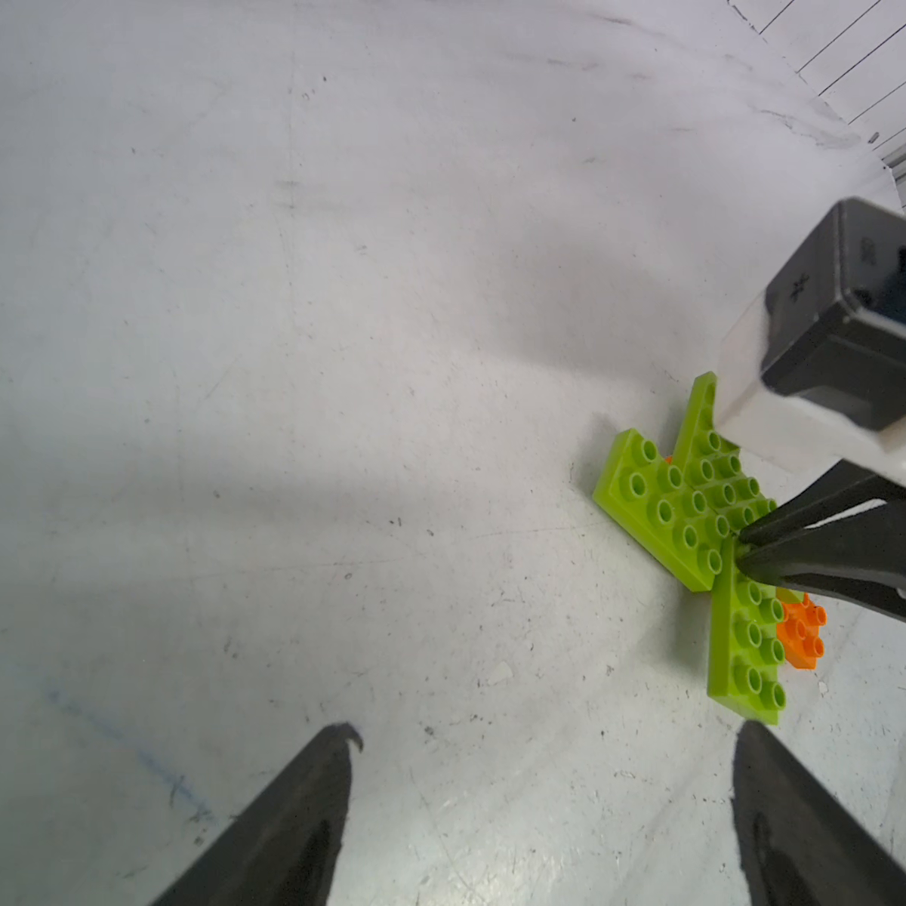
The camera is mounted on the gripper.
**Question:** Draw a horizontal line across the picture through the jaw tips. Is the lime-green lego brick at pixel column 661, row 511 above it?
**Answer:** yes

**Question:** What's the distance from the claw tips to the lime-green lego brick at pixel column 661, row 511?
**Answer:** 12.0 centimeters

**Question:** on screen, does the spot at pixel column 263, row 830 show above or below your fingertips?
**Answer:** below

